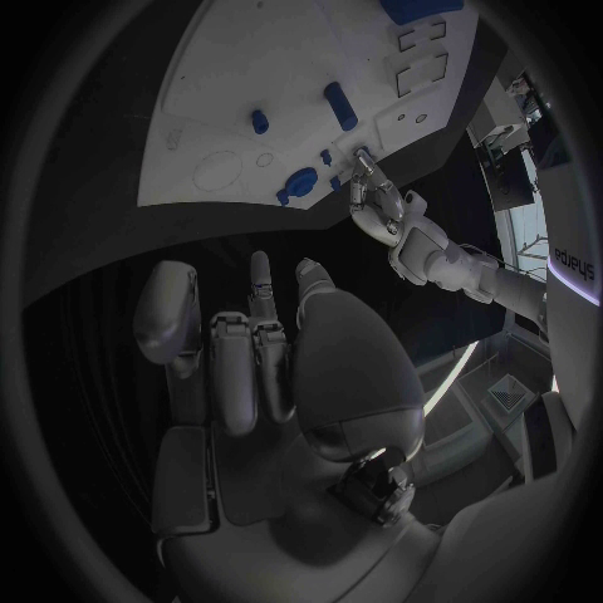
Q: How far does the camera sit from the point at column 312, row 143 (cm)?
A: Roughly 19.7 cm.
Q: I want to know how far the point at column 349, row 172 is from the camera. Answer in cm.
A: Roughly 32.1 cm.
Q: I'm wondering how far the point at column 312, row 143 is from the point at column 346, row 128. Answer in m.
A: Roughly 0.099 m.
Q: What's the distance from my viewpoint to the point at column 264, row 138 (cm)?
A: Roughly 14.0 cm.
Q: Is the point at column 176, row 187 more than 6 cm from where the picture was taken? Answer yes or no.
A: Yes.
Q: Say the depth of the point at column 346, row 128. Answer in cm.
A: Roughly 11.7 cm.
